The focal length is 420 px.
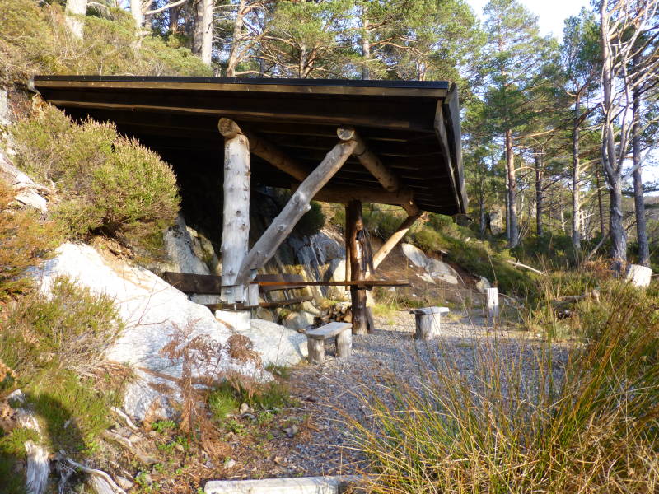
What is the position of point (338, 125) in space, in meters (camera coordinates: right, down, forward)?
(0.10, -1.23, 4.29)

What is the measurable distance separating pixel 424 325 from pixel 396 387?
14.6 feet

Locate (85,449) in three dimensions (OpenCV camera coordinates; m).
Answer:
(-1.27, 1.06, 2.20)

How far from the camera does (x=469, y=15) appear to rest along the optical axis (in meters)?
14.7

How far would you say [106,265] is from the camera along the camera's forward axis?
455 centimetres

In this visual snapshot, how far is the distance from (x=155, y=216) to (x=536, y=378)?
4178 millimetres

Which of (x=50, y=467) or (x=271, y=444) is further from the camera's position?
(x=271, y=444)

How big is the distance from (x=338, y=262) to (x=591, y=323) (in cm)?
911

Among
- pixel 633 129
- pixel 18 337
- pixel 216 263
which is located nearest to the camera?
pixel 18 337

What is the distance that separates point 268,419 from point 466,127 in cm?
2123

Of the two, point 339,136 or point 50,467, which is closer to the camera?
point 50,467

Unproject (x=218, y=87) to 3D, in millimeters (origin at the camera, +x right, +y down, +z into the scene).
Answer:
(-1086, -1562, 4133)

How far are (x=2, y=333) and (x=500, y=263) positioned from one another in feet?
49.5

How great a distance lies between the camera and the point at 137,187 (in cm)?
457

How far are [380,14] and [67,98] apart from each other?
9854 millimetres

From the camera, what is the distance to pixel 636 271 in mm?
8867

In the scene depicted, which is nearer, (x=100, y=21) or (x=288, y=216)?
(x=288, y=216)

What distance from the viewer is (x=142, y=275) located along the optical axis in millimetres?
4852

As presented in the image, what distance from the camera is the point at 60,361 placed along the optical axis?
2629 mm

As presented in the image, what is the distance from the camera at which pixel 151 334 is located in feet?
12.6

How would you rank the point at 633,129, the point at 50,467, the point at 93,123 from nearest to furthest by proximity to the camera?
the point at 50,467 → the point at 93,123 → the point at 633,129

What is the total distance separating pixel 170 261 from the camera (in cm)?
620

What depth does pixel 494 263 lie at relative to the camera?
51.1ft
